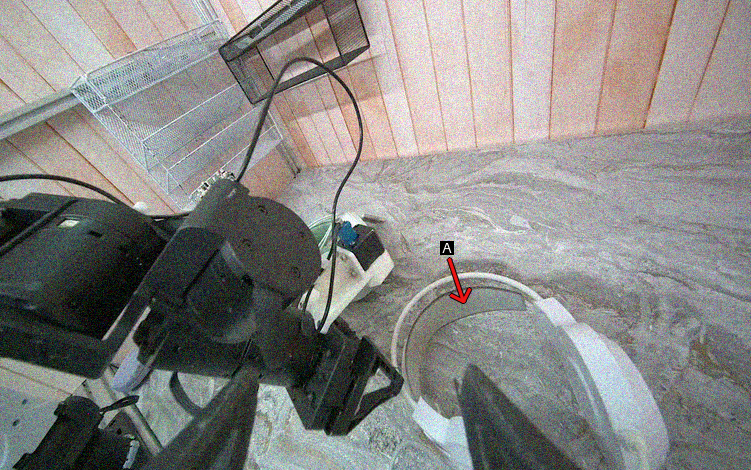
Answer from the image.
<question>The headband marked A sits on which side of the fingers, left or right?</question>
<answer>right</answer>
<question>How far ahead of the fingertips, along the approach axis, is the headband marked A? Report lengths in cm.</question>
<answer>approx. 21.6 cm</answer>
